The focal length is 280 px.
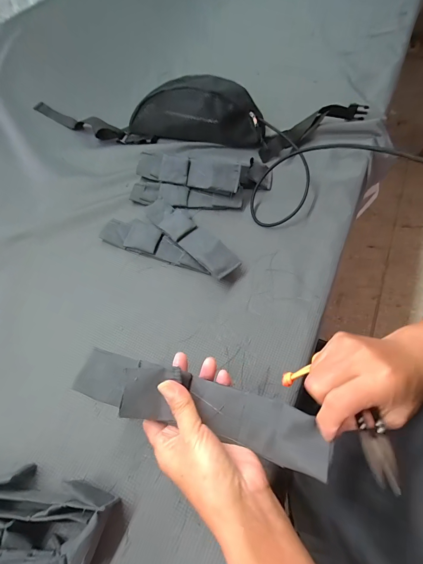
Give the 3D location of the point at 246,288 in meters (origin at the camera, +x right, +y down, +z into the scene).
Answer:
(0.052, 0.009, 0.418)

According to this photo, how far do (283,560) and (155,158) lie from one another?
1.836 ft

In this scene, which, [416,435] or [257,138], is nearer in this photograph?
[416,435]

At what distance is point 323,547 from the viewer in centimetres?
28.2

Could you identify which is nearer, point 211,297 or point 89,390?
point 89,390

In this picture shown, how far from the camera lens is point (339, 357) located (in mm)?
216

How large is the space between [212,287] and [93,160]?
41.4cm

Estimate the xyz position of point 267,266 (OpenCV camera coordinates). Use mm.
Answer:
(86, -24, 435)

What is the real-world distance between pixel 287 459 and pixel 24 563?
25.0 centimetres

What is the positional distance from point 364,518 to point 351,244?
1402 mm

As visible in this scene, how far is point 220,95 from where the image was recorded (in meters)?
0.53

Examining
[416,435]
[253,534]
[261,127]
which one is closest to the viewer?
[253,534]

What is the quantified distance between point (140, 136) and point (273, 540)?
0.69 meters

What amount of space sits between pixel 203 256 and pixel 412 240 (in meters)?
1.53

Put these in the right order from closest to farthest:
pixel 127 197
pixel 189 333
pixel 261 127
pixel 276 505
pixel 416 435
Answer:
pixel 276 505, pixel 416 435, pixel 189 333, pixel 127 197, pixel 261 127

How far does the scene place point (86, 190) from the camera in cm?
54.6

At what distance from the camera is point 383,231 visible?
1493 mm

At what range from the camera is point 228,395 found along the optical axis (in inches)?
9.76

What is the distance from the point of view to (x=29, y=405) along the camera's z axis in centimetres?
35.8

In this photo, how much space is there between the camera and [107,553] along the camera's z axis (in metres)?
0.28

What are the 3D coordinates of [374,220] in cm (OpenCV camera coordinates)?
(87.2, -32.9, 151.1)

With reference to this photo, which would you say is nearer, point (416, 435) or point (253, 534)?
point (253, 534)

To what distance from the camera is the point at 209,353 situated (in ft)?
1.25
